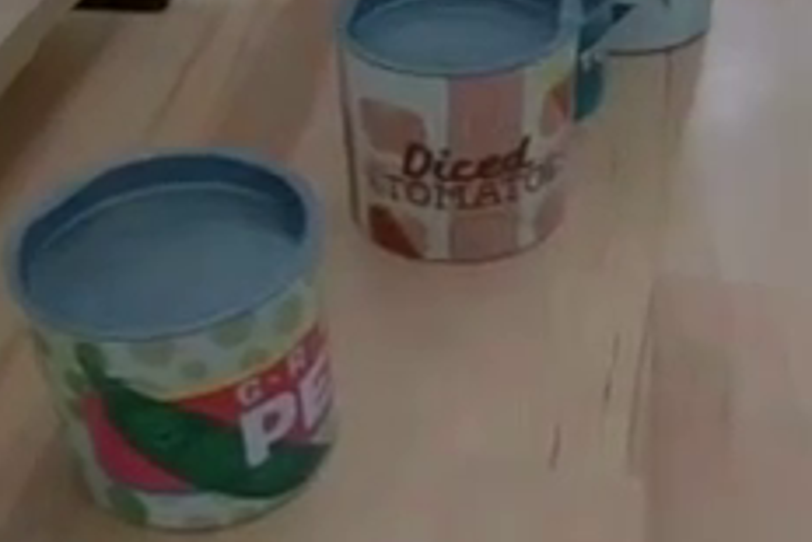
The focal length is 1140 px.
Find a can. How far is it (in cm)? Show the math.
Position in the image: (159, 260)
Edge pixels: (129, 158), (262, 512)
Size in the image = √((262 - 129)² + (512 - 158)²) = 378 px
Real size ≈ 8.4 cm
Distance from the camera = focal length × real size / size in the image = 1140 × 8.4 / 378 = 25.3 cm
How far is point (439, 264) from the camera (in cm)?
31.5
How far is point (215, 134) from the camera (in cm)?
36.9
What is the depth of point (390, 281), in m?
0.311
